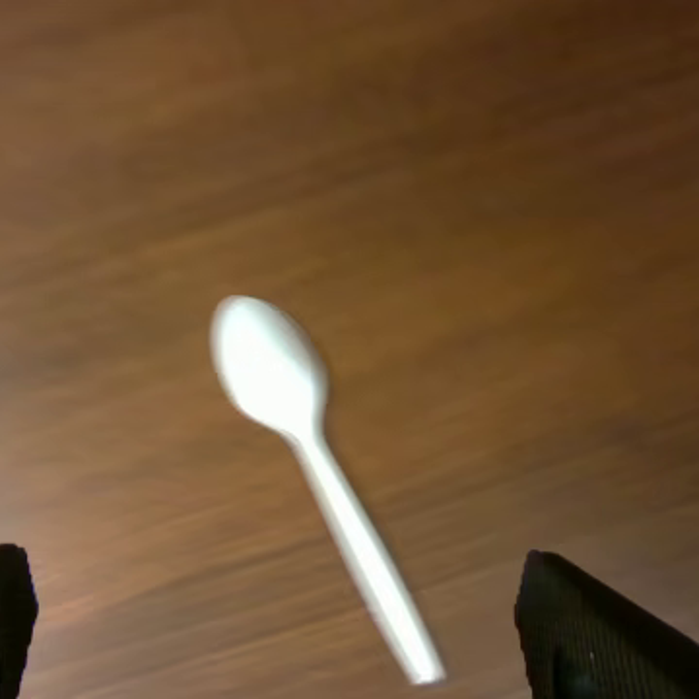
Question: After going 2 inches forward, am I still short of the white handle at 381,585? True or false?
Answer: True

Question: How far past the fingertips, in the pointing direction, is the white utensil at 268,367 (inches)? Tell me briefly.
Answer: Around 6.6 inches forward.

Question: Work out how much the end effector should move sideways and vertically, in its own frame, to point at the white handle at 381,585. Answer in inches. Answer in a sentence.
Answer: The in-plane displacement from the gripper axis to the white handle at 381,585 amounts to 1.6 inches right and 4.5 inches down.

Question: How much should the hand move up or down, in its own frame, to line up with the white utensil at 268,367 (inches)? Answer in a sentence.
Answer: The up/down move of the end effector in its own frame that lines it up with the white utensil at 268,367 is 1.9 inches down.

